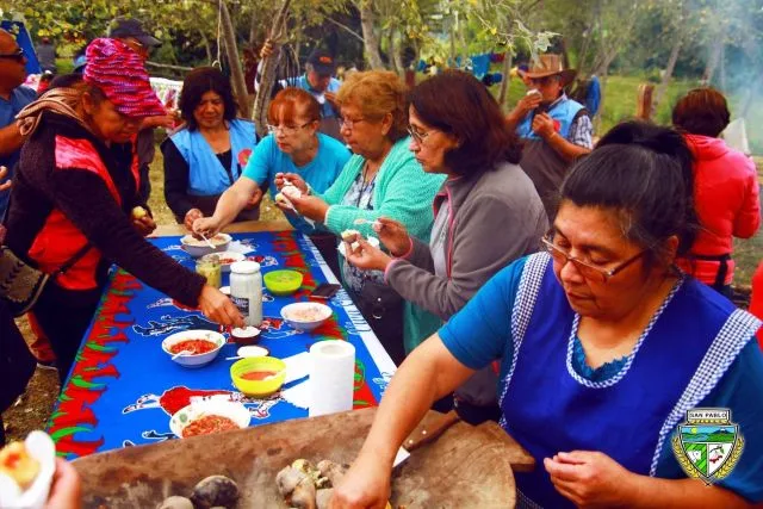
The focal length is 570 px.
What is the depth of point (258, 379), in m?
2.002
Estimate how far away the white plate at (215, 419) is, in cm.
179.1
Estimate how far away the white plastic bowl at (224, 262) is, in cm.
324.0
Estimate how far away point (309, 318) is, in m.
2.510
